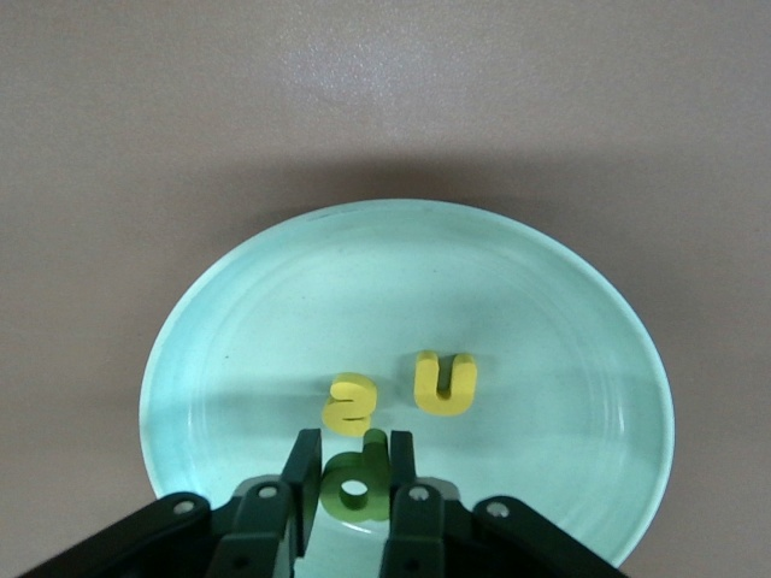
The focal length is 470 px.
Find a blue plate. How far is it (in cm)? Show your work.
Position in the image: (357, 285)
Endpoints: (161, 330), (672, 404)
Size in pixels = √((672 − 161)² + (404 − 330)²) = 516 px
Physical size ≈ 17.6 cm
Depth = focal length × physical size ÷ size in pixels = 470 × 17.6 ÷ 516 = 16.0 cm
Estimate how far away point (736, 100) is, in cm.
15.1
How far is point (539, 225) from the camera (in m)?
0.169
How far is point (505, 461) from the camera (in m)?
0.196
